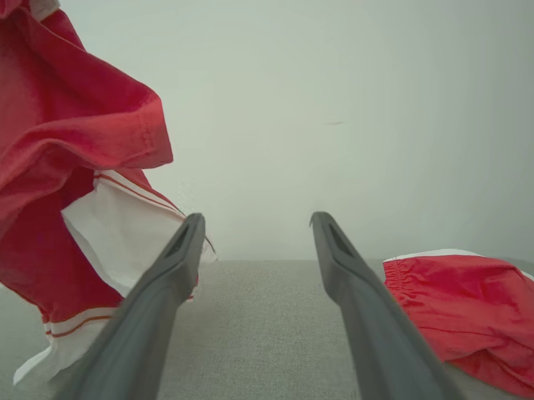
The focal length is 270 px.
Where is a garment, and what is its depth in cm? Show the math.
Position in the image: (470, 300)
Edge pixels: (461, 369), (515, 267)
Apparent size = sqrt((515 - 461)^2 + (369 - 267)^2) = 115 px
Actual size ≈ 10.6 cm
Distance from the camera = focal length * actual size / apparent size = 270 * 10.6 / 115 = 24.9 cm
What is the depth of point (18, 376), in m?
0.277
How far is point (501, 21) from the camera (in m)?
0.430
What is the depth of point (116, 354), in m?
0.059
